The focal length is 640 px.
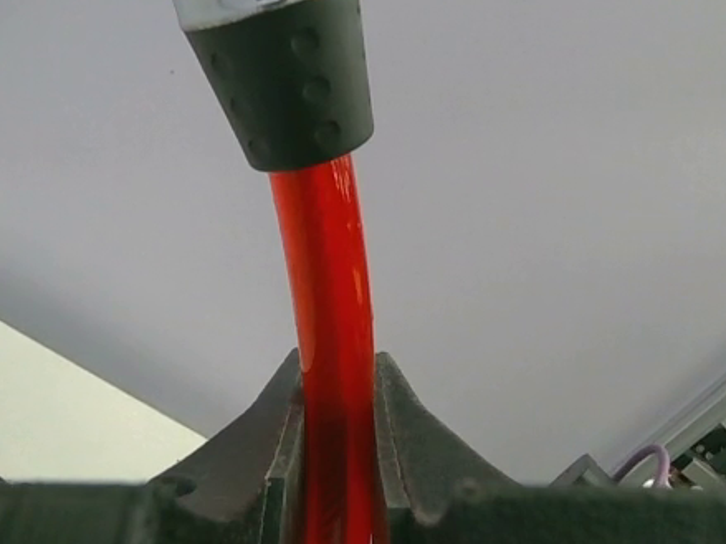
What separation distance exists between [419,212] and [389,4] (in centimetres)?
23.1

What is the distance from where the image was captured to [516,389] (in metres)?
0.861

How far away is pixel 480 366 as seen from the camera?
0.848 m

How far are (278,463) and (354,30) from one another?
58 mm

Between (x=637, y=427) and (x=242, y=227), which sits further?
(x=637, y=427)

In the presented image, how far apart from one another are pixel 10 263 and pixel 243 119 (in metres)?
0.855

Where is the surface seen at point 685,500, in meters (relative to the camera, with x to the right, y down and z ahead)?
(0.017, 0.012, 0.034)

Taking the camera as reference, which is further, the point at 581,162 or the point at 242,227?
the point at 242,227

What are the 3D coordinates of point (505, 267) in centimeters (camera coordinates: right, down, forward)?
(17.2, -0.6, 78.4)

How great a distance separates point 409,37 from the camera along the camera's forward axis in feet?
2.213

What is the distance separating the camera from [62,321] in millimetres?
855

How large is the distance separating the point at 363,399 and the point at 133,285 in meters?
0.776

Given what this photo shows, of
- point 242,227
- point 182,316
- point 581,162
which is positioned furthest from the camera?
point 182,316

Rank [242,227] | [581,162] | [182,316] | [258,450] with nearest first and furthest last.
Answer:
1. [258,450]
2. [581,162]
3. [242,227]
4. [182,316]

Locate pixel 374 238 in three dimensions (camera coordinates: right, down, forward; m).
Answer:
(0.014, -0.040, 0.775)

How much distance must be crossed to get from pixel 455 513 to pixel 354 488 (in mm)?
78

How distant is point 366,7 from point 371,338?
0.622 meters

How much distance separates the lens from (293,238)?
98mm

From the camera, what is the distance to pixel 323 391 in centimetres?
10.9

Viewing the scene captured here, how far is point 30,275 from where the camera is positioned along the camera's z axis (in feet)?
2.717

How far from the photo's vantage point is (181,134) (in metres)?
0.739

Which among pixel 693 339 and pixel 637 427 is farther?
pixel 637 427

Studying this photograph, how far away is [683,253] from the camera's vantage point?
0.767 metres
